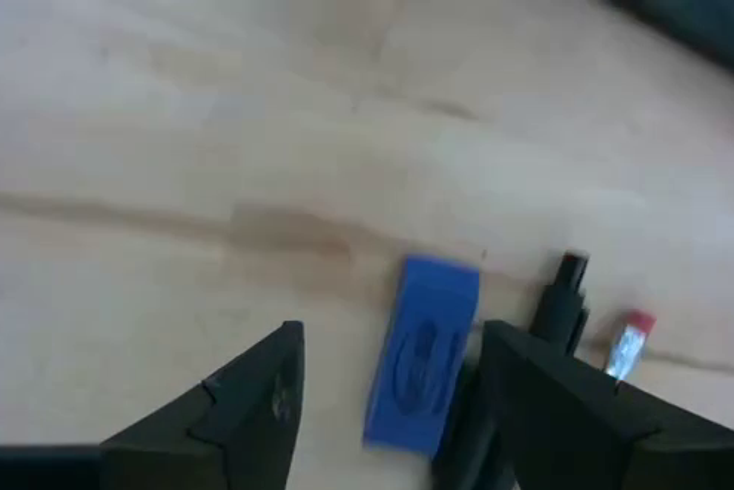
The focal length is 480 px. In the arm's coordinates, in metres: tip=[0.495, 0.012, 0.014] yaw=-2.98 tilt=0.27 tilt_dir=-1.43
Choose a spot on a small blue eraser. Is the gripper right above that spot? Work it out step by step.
Small blue eraser: at (423, 349)
Spot straight below the gripper: (398, 329)
Offset right in the picture ≈ 0.006 m
Offset up in the picture ≈ -0.006 m
Picture right, in the arm's axes = (cos(yaw), sin(yaw)) = (cos(-2.98), sin(-2.98)) = (-0.987, -0.161)
Picture up, in the arm's axes = (-sin(yaw), cos(yaw)) = (0.161, -0.987)
Move = offset right · picture right + offset up · picture up = 0.006 · (-0.987, -0.161) + (-0.006) · (0.161, -0.987) = (-0.007, 0.005) m
Target = tip + move = (0.495, 0.012) + (-0.007, 0.005) = (0.488, 0.017) m
Distance to move = √((-0.007)² + 0.005²) = 0.009 m
Lined up (within 0.02 m)? 0.009 < 0.02, so yes
